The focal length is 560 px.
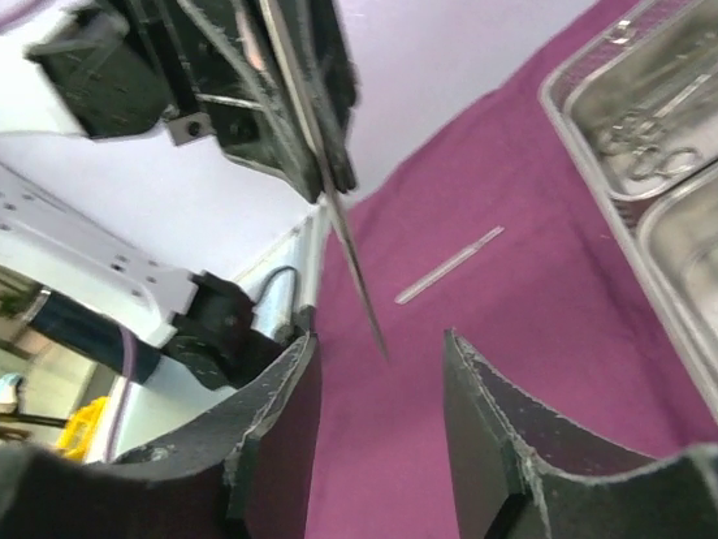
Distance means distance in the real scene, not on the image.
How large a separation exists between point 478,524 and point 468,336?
36.1cm

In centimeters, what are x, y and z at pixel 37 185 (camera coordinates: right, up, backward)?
(-45.1, 11.7, -81.1)

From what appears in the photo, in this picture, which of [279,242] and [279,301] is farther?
[279,242]

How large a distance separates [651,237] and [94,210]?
0.767 meters

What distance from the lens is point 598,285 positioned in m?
0.373

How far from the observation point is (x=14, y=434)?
12.341 feet

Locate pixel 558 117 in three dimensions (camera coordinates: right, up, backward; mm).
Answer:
(147, 111, -408)

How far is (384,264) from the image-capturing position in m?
0.602

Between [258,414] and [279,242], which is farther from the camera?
[279,242]

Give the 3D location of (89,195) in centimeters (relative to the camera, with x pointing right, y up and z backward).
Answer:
(-38.4, 10.4, -82.2)

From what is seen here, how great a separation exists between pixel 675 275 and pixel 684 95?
0.167m

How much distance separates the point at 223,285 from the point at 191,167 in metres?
0.311

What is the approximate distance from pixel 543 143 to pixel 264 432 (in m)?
0.493

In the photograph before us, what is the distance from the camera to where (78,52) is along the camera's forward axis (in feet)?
0.962

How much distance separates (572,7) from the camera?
64.2 cm

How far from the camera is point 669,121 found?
406 millimetres

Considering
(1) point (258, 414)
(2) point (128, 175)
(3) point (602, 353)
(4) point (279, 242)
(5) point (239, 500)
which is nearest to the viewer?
(5) point (239, 500)

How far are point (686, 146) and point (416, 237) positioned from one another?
269 mm

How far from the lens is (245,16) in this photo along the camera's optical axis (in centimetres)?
17.0

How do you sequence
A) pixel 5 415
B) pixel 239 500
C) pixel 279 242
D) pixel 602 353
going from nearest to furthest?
pixel 239 500
pixel 602 353
pixel 279 242
pixel 5 415

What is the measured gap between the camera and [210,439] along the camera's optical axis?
8.0 centimetres

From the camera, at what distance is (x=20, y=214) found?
45.8cm

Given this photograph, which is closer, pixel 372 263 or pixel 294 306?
pixel 372 263
